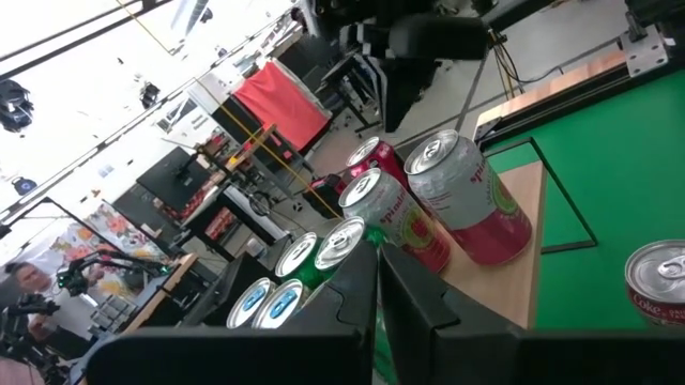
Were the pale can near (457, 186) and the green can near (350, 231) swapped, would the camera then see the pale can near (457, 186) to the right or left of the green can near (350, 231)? left
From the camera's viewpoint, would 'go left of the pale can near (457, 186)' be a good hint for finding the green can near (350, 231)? yes
